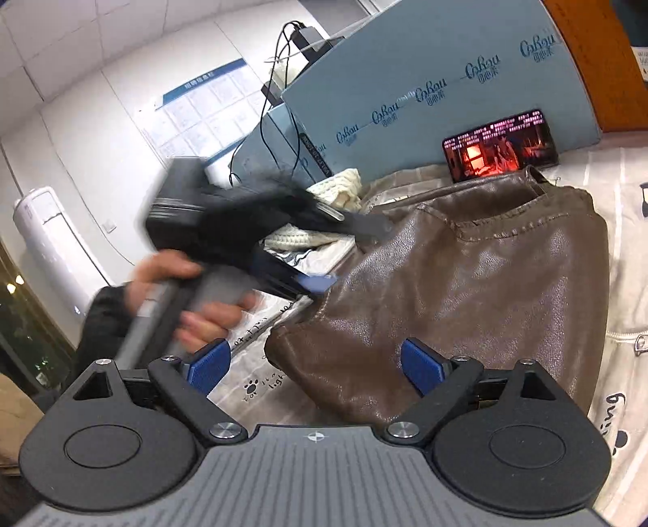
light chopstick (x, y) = light chopstick not found
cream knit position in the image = (345, 188)
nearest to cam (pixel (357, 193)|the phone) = the phone
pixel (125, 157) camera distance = 192 centimetres
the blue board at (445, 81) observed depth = 31 centimetres
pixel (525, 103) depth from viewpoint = 26 centimetres
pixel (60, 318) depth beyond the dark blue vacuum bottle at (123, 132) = no dark blue vacuum bottle in view
